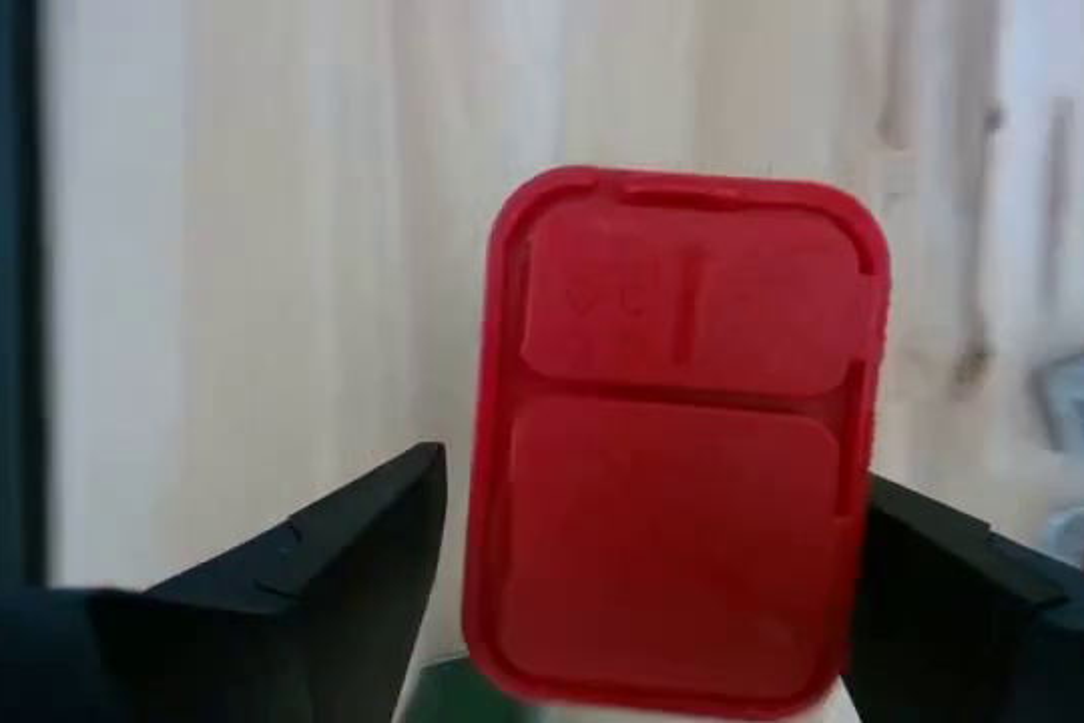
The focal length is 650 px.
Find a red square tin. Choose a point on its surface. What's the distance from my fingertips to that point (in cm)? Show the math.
Where the fingertips would meet: at (599, 482), depth ≈ 11.0 cm
Red square tin: at (675, 438), depth ≈ 8.0 cm
Ahead = object depth − fingertip depth = 8.0 − 11.0 = -3.0 cm
Right of the fingertips ≈ 0.7 cm
Down from the fingertips ≈ -1.0 cm
Straight-line distance = √(ahead² + right² + down²) = √((-3.0)² + 0.7² + (-1.0)²) = 3.2 cm
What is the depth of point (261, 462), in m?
0.311
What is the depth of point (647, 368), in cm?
7.9
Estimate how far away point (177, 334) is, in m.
0.307
